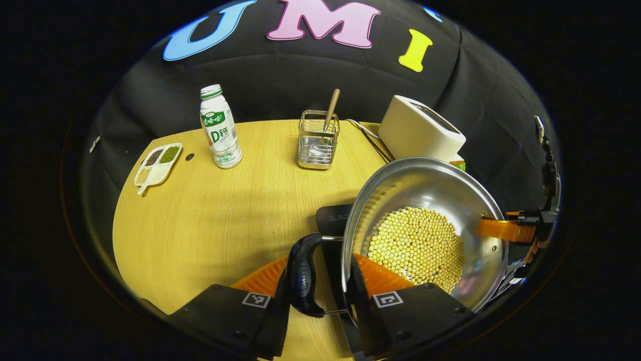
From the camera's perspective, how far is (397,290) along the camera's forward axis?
0.209 ft

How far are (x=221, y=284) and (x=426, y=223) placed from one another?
0.33 meters

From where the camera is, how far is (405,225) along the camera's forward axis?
20.3 centimetres

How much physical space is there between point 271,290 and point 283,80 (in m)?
0.58

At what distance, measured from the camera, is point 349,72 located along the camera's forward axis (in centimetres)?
43.7

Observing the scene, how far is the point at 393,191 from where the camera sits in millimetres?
203

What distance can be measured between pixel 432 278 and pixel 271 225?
0.874 ft

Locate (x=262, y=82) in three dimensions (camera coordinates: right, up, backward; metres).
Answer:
(-0.188, 0.371, -0.398)

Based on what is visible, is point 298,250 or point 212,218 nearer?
point 298,250

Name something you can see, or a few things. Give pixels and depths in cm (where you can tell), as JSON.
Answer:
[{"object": "milk bottle", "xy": [219, 128], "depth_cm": 23.8}, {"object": "black induction cooktop", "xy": [331, 216], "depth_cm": 20.7}, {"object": "divided bean dish", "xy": [157, 162]}, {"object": "wire basket", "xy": [317, 140]}, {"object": "steel pot", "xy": [430, 191], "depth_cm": 21.9}, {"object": "black handle", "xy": [304, 276], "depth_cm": 9.9}]

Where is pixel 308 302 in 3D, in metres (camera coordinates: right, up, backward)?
(-0.008, -0.094, -0.082)

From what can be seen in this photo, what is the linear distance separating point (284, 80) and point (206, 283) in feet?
2.04

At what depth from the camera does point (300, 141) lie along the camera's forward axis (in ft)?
1.01

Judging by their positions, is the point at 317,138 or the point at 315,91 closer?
the point at 317,138

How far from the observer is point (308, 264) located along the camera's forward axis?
11.0cm

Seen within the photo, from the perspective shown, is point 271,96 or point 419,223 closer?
point 419,223

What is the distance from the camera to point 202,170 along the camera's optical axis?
12.04 inches

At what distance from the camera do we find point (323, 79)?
0.45 metres
